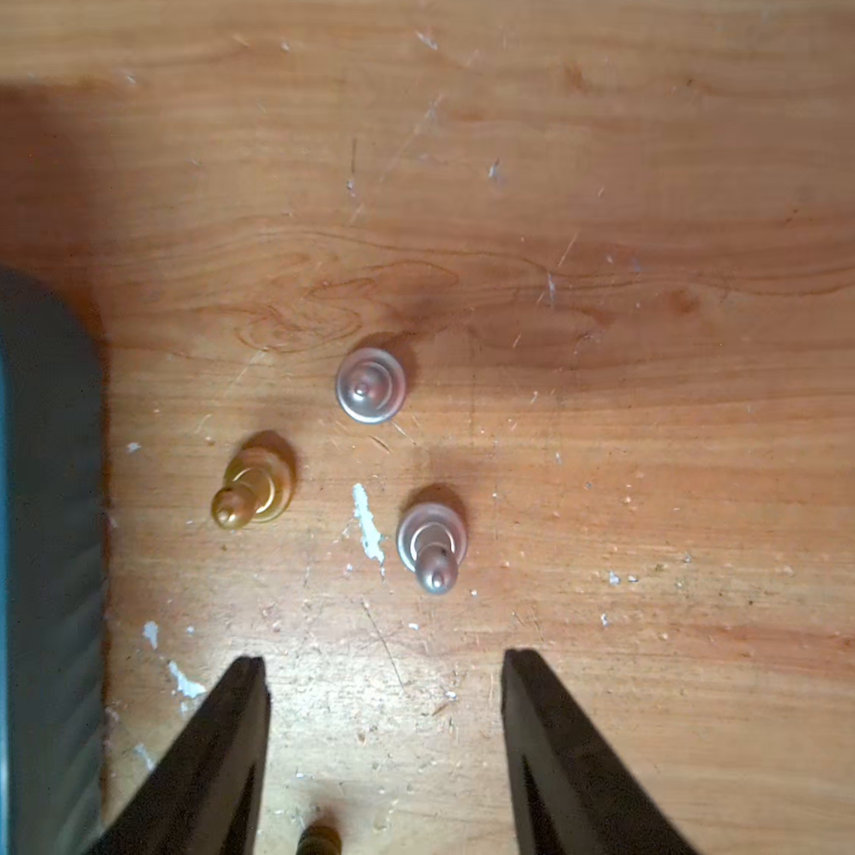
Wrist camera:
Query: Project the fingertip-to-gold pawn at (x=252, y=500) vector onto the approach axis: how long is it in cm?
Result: 6.1cm
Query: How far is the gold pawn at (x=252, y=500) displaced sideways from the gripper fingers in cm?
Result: left: 4.1cm
